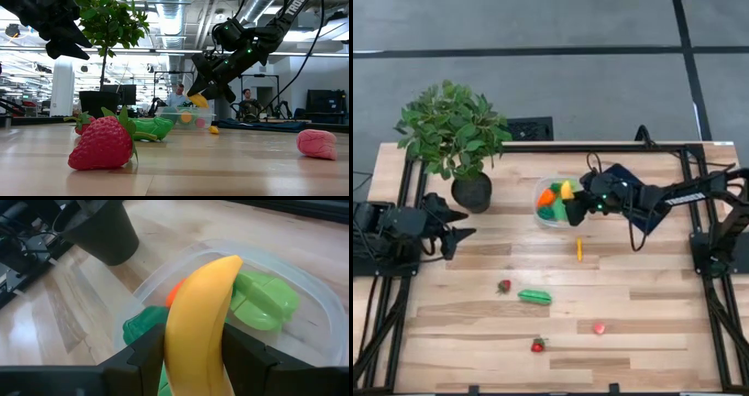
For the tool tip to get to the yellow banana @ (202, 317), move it 0.3 cm right, 1.7 cm up and 1.8 cm back.
